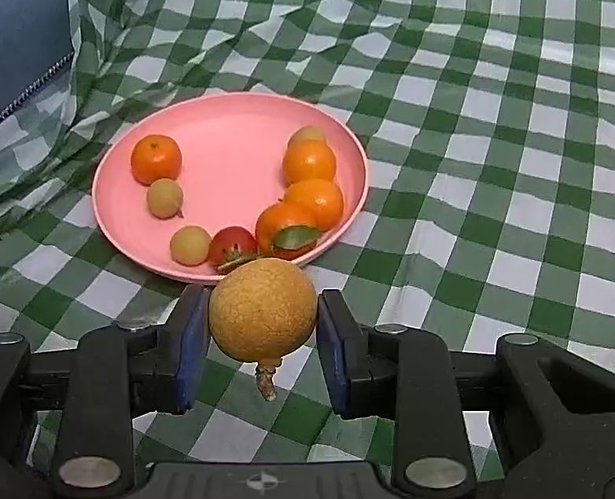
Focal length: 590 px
[request] What distance is the pink plate near 237,126 from the camera at in centimetres?
[reply] 47.0
[request] Let me check the distance from the rough tan round fruit near 262,309 to the pink plate near 237,126. I need it in centimetres.
[reply] 36.2
[request] What is the depth value of the rough tan round fruit near 262,309 in centimetres?
[reply] 12.9
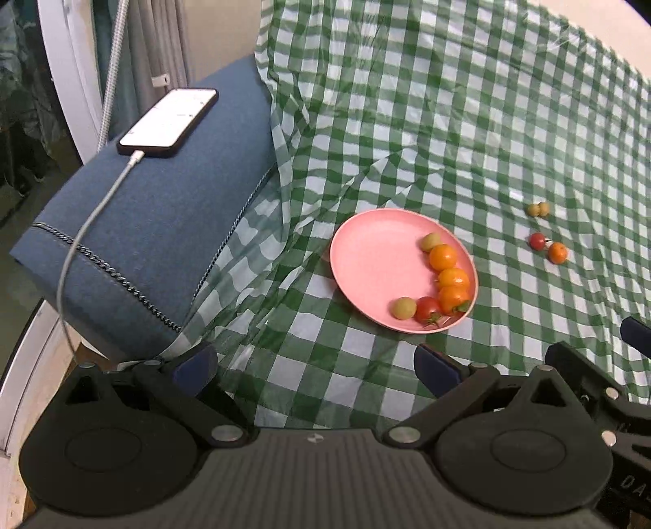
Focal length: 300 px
[request] What distance is the pink plate near 366,261 from the camera at in centimetres?
[reply] 38.5
[request] Let me check the distance from the pink plate near 366,261 to the spot at pixel 300,152. I need it in centimetres.
[reply] 25.2
[request] What is the depth value of the spot at pixel 268,15 in centimetres?
[reply] 44.5
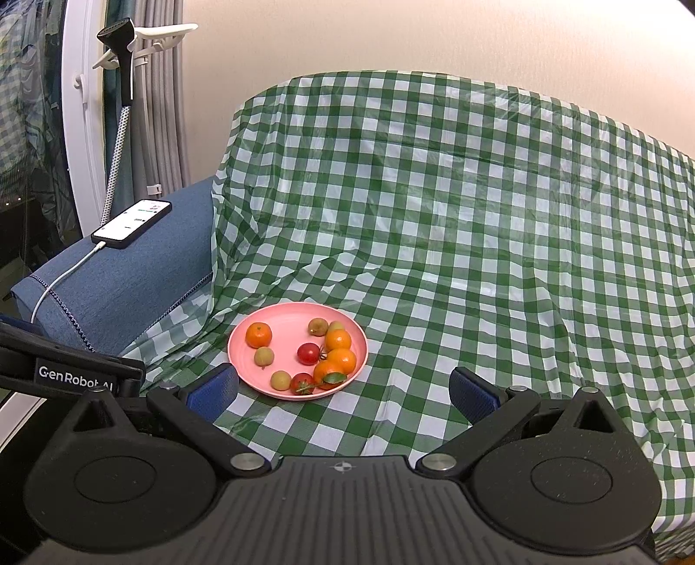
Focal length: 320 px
[request] What distance is the pink plate near 278,315 from the camera at in centimetres?
[reply] 51.2
[request] Let me check the distance from the spot at pixel 523,90 to the spot at pixel 87,243. I need it in centimetres.
[reply] 95.2
[request] What is the depth value of the green-and-white tablecloth near 456,217 in centimetres?
[reply] 67.5
